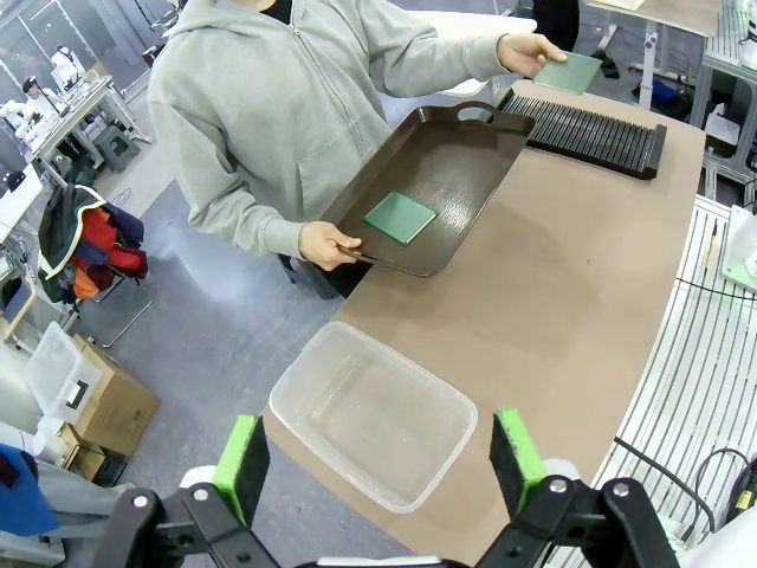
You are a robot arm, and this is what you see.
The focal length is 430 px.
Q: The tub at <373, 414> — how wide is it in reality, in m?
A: about 0.216 m
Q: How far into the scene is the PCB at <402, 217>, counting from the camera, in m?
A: about 0.759 m
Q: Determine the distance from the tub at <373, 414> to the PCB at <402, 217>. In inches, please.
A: about 14.3 in
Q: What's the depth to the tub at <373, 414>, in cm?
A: about 76.1 cm
